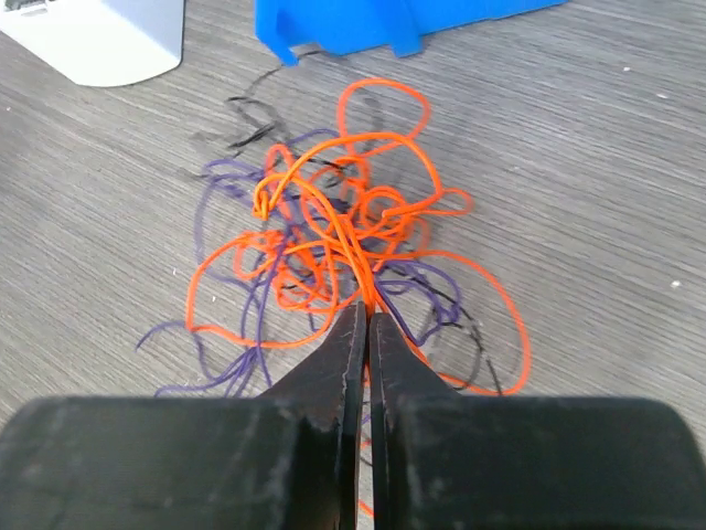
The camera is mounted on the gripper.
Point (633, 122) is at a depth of 225mm.
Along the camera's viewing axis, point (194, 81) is 317mm out.
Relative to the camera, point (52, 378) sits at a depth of 335mm.
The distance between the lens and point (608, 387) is 219mm.
